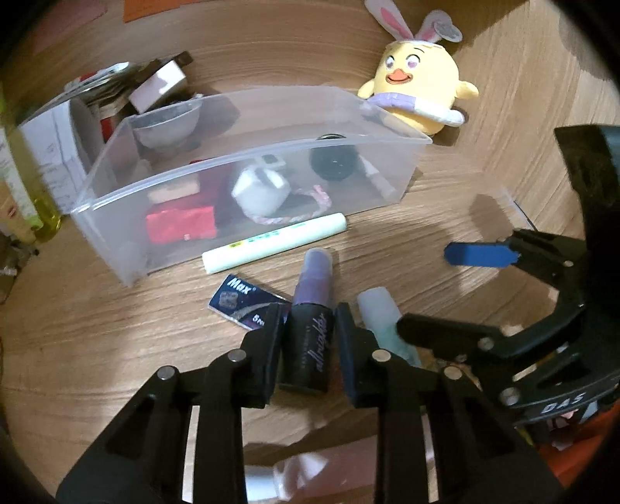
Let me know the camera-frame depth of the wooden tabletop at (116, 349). approximately 11 cm
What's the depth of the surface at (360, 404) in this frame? approximately 6 cm
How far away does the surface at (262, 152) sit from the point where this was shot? approximately 12 cm
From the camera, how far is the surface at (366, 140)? approximately 14 cm
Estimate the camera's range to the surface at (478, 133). approximately 29 cm
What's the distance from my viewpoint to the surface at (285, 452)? approximately 9 cm
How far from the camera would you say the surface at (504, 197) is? approximately 27 cm
